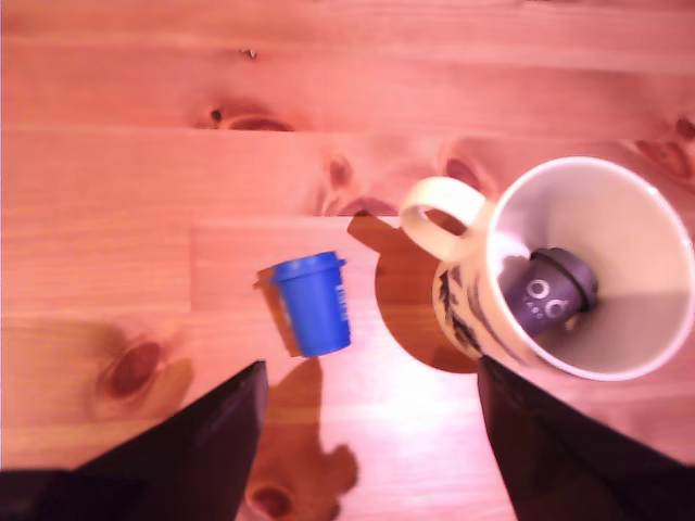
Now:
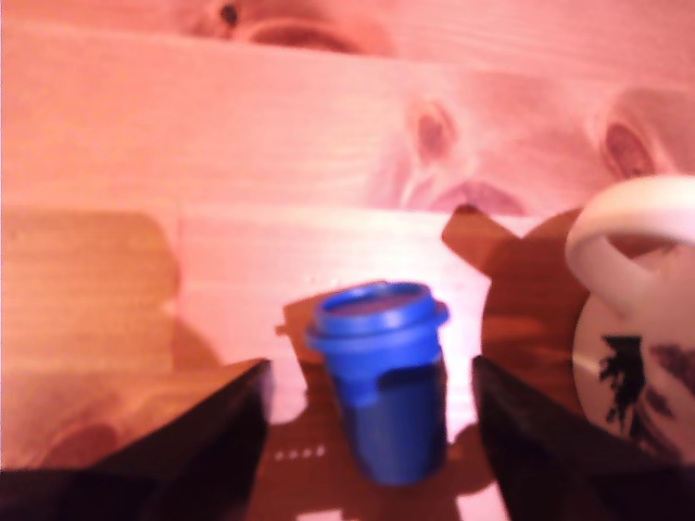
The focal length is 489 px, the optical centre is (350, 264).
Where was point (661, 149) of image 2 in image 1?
[483, 171]
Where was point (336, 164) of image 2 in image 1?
[281, 192]
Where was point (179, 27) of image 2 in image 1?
[188, 124]
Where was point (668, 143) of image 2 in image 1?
[488, 168]
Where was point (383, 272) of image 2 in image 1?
[313, 251]
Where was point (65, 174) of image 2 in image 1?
[128, 206]
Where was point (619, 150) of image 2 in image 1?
[455, 174]
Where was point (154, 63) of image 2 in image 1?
[175, 144]
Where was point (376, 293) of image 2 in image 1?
[306, 256]
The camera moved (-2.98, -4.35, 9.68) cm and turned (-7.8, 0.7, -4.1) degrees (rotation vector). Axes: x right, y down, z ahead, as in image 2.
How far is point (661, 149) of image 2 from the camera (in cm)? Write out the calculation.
Match in image 1: (483, 171)
Lens distortion: small
Without the rotation = (483, 171) rotated by (7.8, -0.7, 4.1) degrees = (490, 110)
Parallax in x = 490 - 661 = -171 px
Pixels from centre = 490 - 350 = 140 px
Depth = (focal length * move right - pixels from centre * move ahead) / parallax = (489 * (-2.98) - 140 * 9.68) / (-171) = (-1457.22 - 1355.2) / (-171) = -2812.42 / (-171) = 16.4 cm
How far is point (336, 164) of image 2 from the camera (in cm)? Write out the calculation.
Match in image 1: (281, 192)
Lens distortion: small
Without the rotation = (281, 192) rotated by (7.8, -0.7, 4.1) degrees = (281, 117)
Parallax in x = 281 - 336 = -55 px
Pixels from centre = 281 - 350 = -69 px
Depth = (focal length * move right - pixels from centre * move ahead) / parallax = (489 * (-2.98) - (-69) * 9.68) / (-55) = (-1457.22 - (-667.92)) / (-55) = -789.3 / (-55) = 14.4 cm
